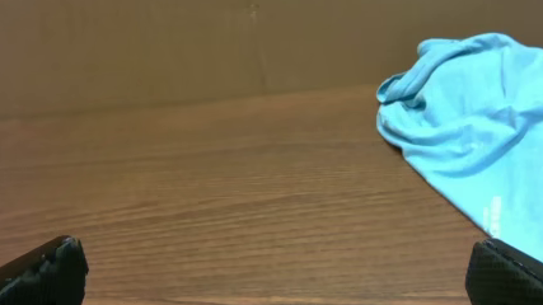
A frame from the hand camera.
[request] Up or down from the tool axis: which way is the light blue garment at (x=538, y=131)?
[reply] down
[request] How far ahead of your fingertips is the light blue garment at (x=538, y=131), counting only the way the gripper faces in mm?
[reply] 257 millimetres
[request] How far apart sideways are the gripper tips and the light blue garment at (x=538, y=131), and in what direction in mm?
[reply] 235 millimetres to the right
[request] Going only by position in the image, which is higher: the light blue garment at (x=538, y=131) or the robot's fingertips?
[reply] the light blue garment at (x=538, y=131)
